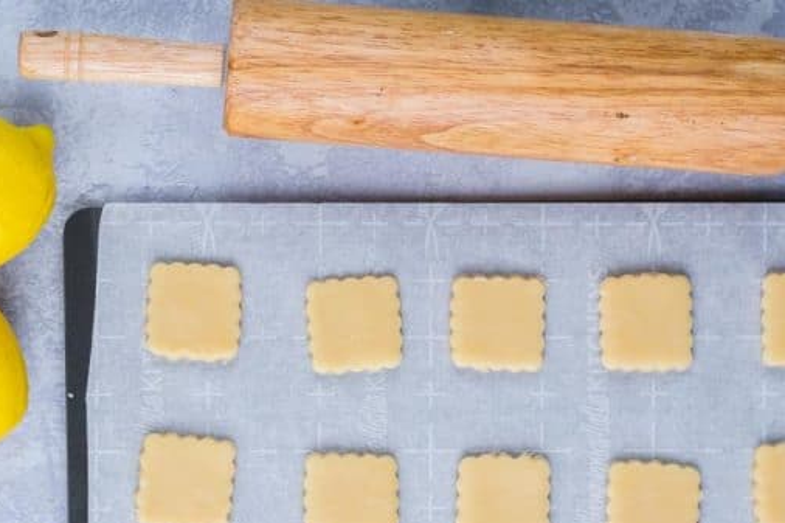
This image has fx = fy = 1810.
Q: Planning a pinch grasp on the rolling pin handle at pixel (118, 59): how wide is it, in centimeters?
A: 1.8 centimeters
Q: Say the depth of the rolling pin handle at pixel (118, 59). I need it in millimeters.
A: 754 millimeters
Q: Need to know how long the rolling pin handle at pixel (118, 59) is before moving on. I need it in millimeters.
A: 85 millimeters
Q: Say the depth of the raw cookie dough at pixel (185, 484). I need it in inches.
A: 33.4 inches
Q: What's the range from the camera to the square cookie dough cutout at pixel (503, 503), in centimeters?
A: 84.9 centimeters
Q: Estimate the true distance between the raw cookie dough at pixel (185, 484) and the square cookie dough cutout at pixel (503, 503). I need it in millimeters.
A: 149 millimeters
